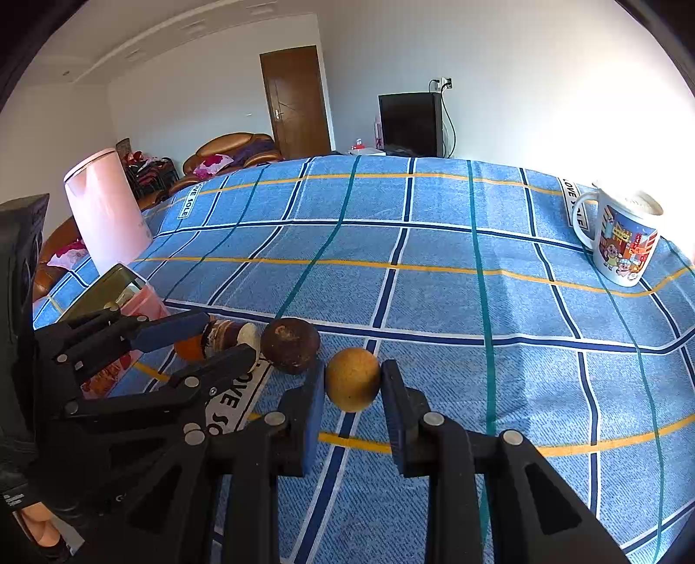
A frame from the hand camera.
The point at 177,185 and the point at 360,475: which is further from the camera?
The point at 177,185.
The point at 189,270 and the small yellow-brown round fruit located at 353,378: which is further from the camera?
The point at 189,270.
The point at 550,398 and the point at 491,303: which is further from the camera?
The point at 491,303.
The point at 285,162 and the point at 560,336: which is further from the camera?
The point at 285,162.
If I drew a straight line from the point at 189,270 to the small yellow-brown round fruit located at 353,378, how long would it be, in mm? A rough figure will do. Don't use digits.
Two hundred seventy-two millimetres.
